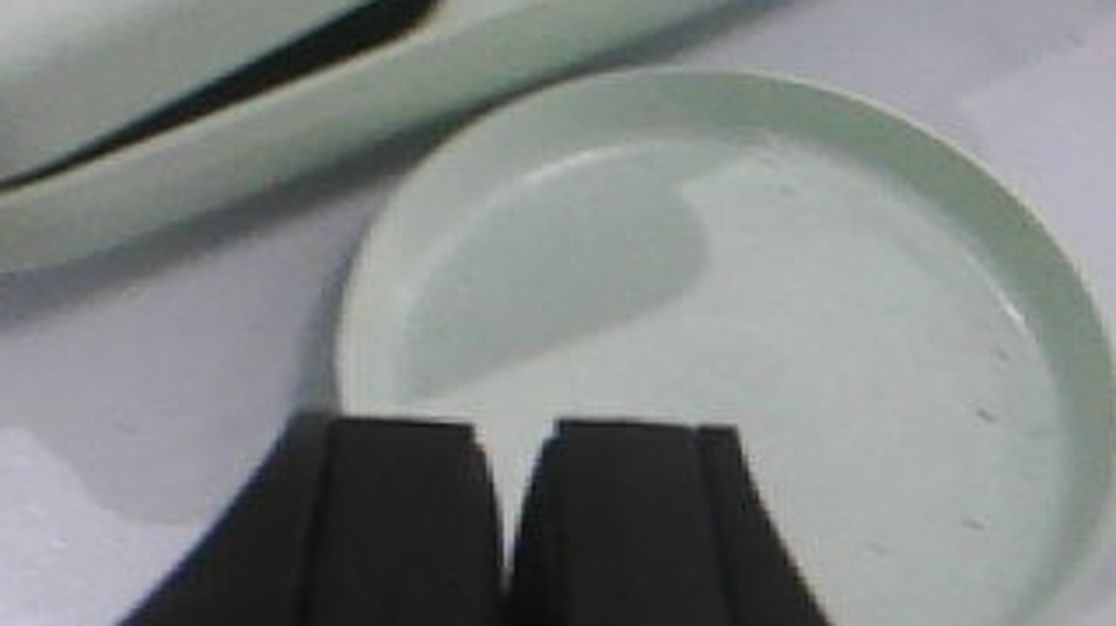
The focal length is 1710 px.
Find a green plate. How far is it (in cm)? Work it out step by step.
Position in the image: (680, 246)
Endpoints: (421, 167), (1104, 514)
Size in the image = √((1104 - 421)² + (514 - 167)²) = 766 px
True size ≈ 18.6 cm
Depth = focal length × true size / size in the image = 1710 × 18.6 / 766 = 41.5 cm
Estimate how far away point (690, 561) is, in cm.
9.8
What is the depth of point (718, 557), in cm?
9.9
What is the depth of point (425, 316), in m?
0.436
